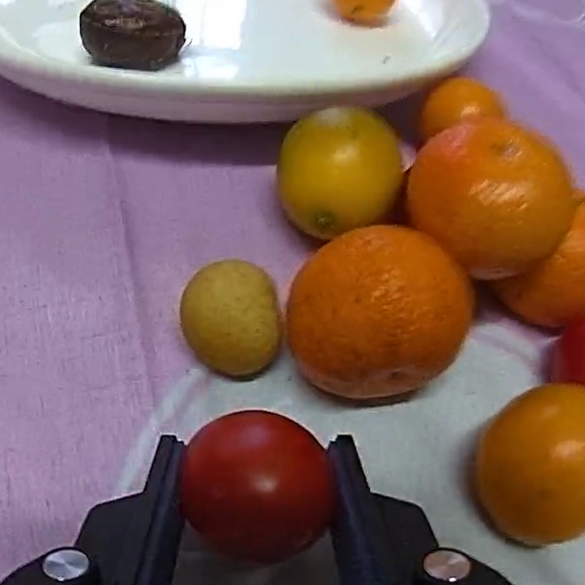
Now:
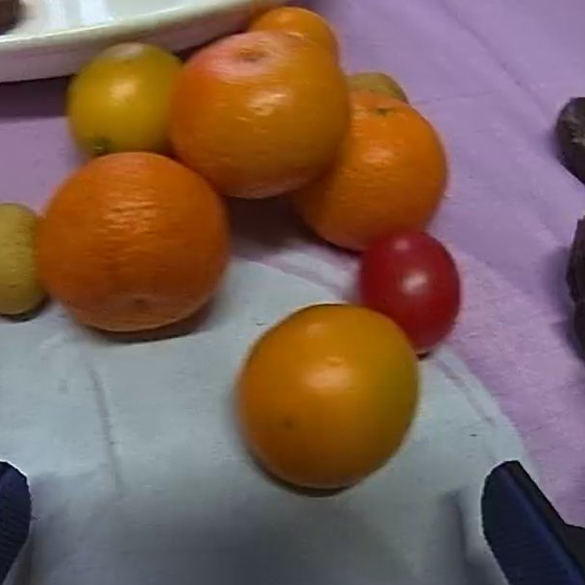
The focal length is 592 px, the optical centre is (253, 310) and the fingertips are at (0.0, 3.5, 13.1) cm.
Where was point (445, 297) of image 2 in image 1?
out of view
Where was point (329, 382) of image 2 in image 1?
[578, 456]
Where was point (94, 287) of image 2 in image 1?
[366, 361]
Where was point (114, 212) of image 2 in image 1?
[399, 291]
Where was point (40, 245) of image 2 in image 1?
[298, 313]
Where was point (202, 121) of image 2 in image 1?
[462, 207]
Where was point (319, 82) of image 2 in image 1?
[557, 178]
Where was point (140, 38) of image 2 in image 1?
[340, 100]
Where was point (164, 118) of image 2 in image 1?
[389, 191]
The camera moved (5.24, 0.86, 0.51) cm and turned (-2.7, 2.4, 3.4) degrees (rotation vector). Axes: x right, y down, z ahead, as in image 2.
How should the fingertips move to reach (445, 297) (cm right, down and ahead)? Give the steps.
Match in image 1: out of view, so can't triangulate
Depth ≈ 13.7 cm
Right of the camera ≈ 4.6 cm
Down from the camera ≈ -0.3 cm
Offset = (right, down, depth) − fingertips = (4.6, -0.3, 13.7) − (0.0, 3.5, 13.1) = (4.6, -3.8, 0.6) cm
Between the fingers? no
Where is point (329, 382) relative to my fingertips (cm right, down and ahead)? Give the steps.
Match in image 1: (578, 456)
Lens distortion: too large to triangulate
Depth ≈ 10.9 cm
Right of the camera = (x − centre x) × depth / focal length = (329 − 253) × 10.9 / 592 = 1.4 cm
Down from the camera = (y − centre y) × depth / focal length = (382 − 310) × 10.9 / 592 = 1.3 cm
Offset = (right, down, depth) − fingertips = (1.4, 1.3, 10.9) − (0.0, 3.5, 13.1) = (1.4, -2.2, -2.2) cm
Between the fingers? no
